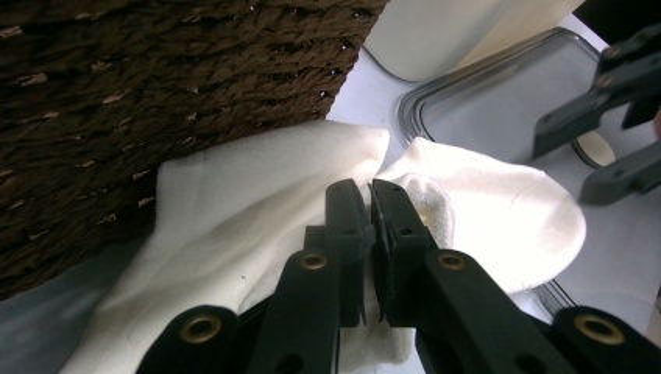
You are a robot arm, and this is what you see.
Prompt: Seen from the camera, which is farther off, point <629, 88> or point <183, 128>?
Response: point <629, 88>

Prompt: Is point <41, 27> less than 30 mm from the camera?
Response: nope

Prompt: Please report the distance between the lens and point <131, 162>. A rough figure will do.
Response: 88 mm

